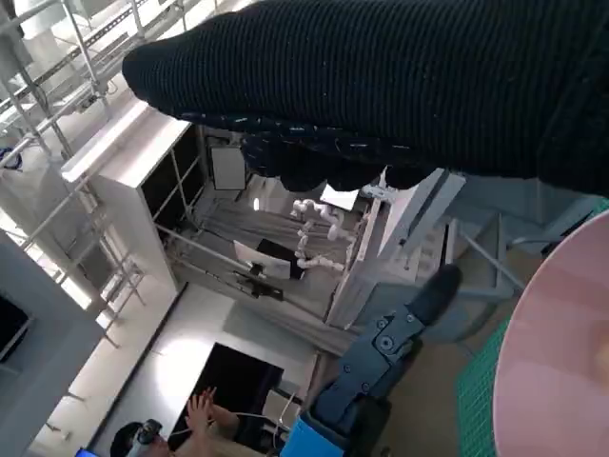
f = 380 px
Estimate depth: the glove at (381, 86). Report lengths in cm. Answer: 6.5
In this picture, how far from the camera is the spot at pixel (202, 98) in cm? Answer: 7.8
For this image, determine the depth of the spot at pixel (551, 151). Report lengths in cm. Answer: 5.7
The glove at (381, 86) from the spot at pixel (218, 55), distance in cm? Answer: 3.2
